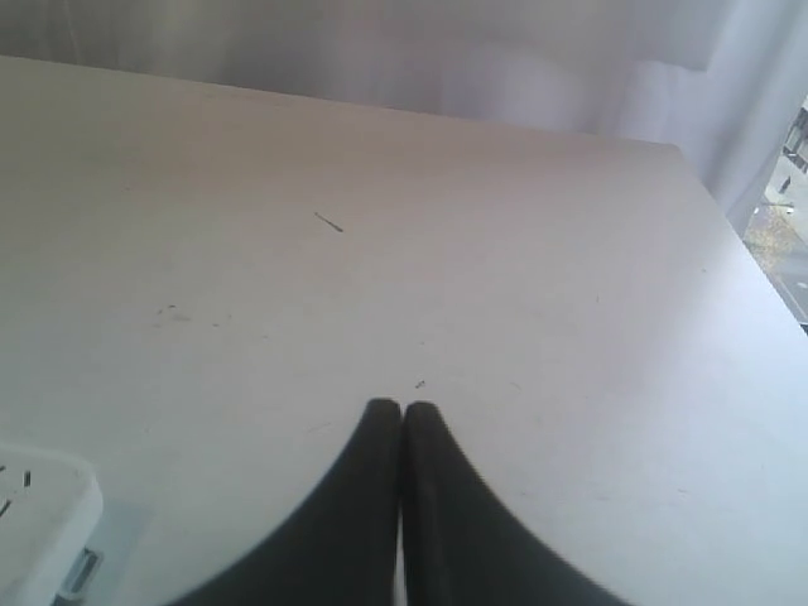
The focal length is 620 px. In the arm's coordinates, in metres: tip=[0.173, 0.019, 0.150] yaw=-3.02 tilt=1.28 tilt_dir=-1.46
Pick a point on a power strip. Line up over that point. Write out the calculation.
Power strip: at (39, 530)
Going straight down, the gripper lands: below the image
Gap right in the image ~ -0.126 m
Gap up in the image ~ 0.054 m
Image right, in the arm's axes = (cos(yaw), sin(yaw)) = (cos(-3.02), sin(-3.02)) = (-0.993, -0.121)
Image up, in the arm's axes = (-sin(yaw), cos(yaw)) = (0.121, -0.993)
Move = gap right * image right + gap up * image up = -0.126 * (-0.993, -0.121) + 0.054 * (0.121, -0.993) = (0.132, -0.038) m
Target = tip + move = (0.173, 0.019) + (0.132, -0.038) = (0.305, -0.019) m
Length of the move = sqrt(0.132**2 + (-0.038)**2) = 0.137 m
Already lined up (within 0.02 m)? 0.137 >= 0.02, so no
